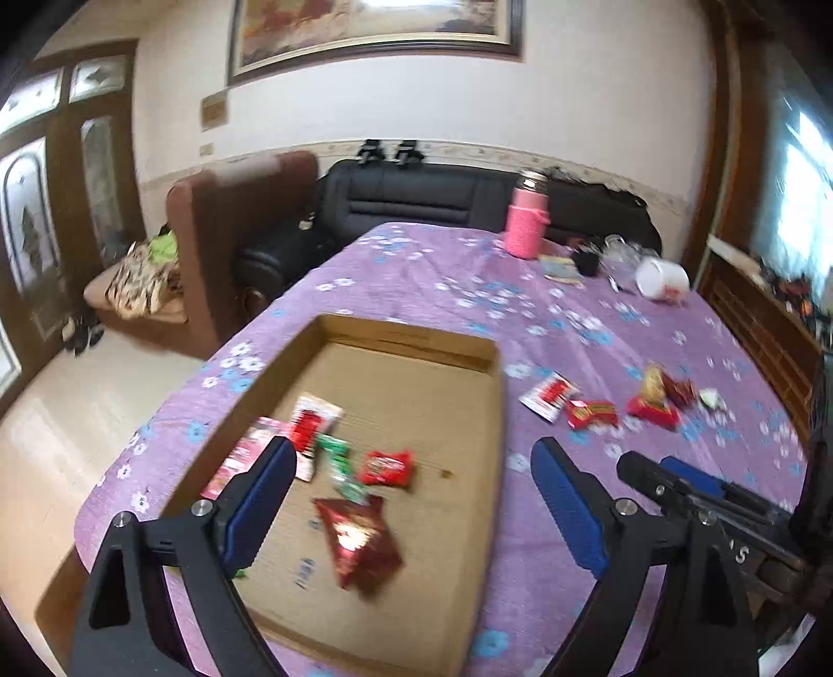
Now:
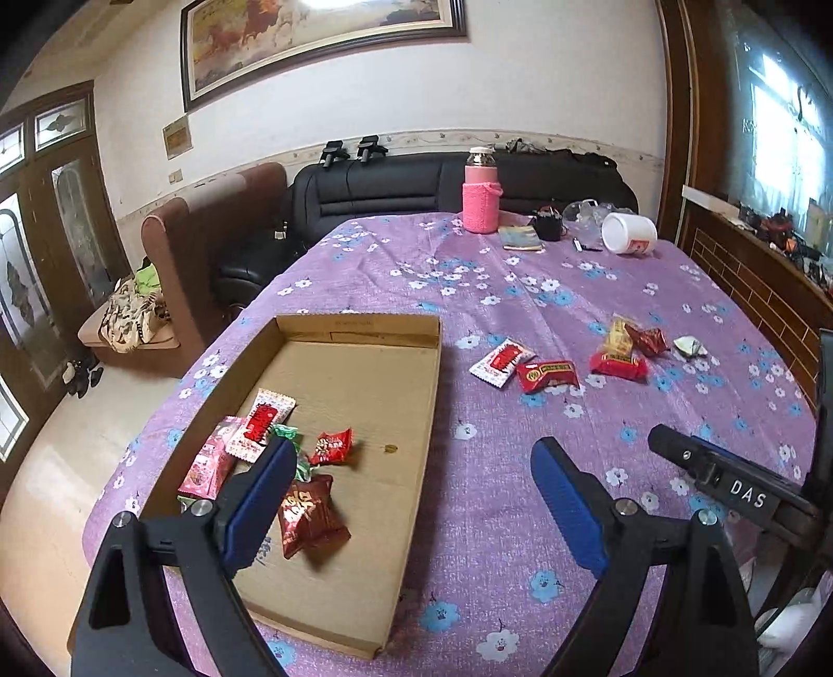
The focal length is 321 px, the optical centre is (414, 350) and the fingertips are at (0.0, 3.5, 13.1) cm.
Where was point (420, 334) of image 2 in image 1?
[473, 356]
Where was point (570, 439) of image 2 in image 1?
[611, 478]
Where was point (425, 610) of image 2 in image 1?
[477, 638]
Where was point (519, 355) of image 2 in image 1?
[567, 391]
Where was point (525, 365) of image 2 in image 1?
[571, 401]
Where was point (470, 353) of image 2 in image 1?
[519, 382]
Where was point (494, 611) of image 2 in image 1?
[541, 638]
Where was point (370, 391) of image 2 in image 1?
[422, 410]
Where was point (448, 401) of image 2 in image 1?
[501, 429]
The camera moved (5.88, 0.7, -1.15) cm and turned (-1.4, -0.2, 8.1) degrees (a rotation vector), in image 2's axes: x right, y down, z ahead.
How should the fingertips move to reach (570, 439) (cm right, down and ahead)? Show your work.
Match in image 1: (611, 478)
Lens distortion: too large to triangulate
Depth ≈ 24.8 cm
Right of the camera ≈ 13.6 cm
Down from the camera ≈ 7.7 cm
From the fingertips = (right, down, depth) − fingertips = (13.6, 7.7, 24.8) − (0.0, 3.5, 13.1) = (13.6, 4.2, 11.7) cm
Between the fingers? no
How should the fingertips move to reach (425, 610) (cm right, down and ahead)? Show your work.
Match in image 1: (477, 638)
Lens distortion: too large to triangulate
Depth ≈ 15.2 cm
Right of the camera ≈ 0.7 cm
Down from the camera ≈ 16.3 cm
From the fingertips = (right, down, depth) − fingertips = (0.7, 16.3, 15.2) − (0.0, 3.5, 13.1) = (0.7, 12.8, 2.1) cm
Between the fingers? no
